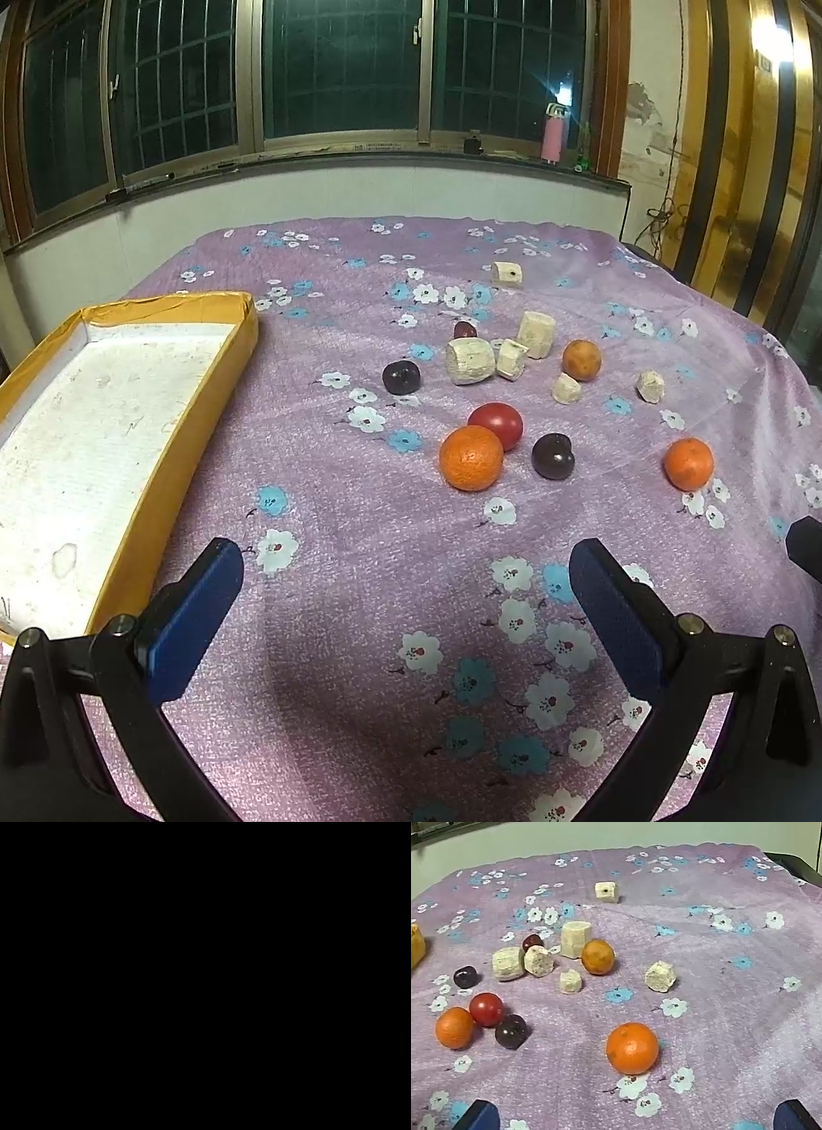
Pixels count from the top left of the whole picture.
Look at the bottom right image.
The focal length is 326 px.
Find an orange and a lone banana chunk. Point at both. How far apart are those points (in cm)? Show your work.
Orange: pixel (632, 1048), depth ≈ 20.0 cm
Lone banana chunk: pixel (606, 891), depth ≈ 41.0 cm
Offset in the image plane ≈ 18.5 cm
Depth offset = 41.0 − 20.0 = 21.0 cm
Distance = √(offset in the image plane² + depth offset²) = √(18.5² + 21.0²) = 28.0 cm
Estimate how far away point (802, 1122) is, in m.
0.085
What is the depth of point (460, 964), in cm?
33.9
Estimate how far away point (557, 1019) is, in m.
0.254
